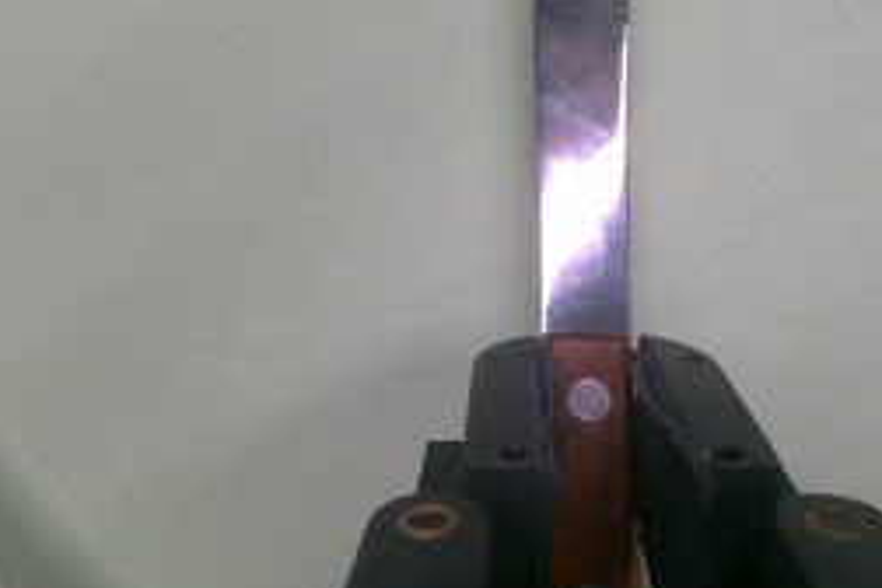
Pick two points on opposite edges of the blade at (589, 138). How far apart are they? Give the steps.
Actual size ≈ 1.2 cm
Edges: (537, 138), (624, 138)
Size in the image = 624 - 537 = 87 px
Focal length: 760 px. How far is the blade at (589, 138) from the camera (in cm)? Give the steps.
Distance from the camera = focal length * actual size / size in the image = 760 * 1.2 / 87 = 10.5 cm
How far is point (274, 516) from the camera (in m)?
0.111
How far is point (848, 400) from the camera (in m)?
0.121
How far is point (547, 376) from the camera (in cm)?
9.7
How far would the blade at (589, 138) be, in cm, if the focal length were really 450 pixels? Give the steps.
Distance from the camera = focal length * actual size / size in the image = 450 * 1.2 / 87 = 6.2 cm
